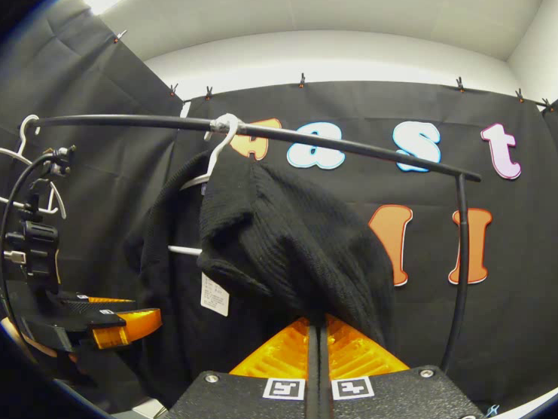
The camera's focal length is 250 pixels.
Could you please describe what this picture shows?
A robotic gripper with orange fingers is at a dark knit garment on a white hanger, which hangs from a black rail in front of a black backdrop decorated with colorful letters.
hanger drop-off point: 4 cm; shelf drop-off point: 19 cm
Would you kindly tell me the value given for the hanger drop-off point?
4 cm
What's the camera depth reading for the black rail located at (348,145) (centimetres)?
33.5 centimeters
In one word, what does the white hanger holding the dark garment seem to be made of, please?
Plastic
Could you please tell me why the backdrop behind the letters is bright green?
The backdrop is actually black, not bright green.
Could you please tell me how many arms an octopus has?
An octopus has eight arms.
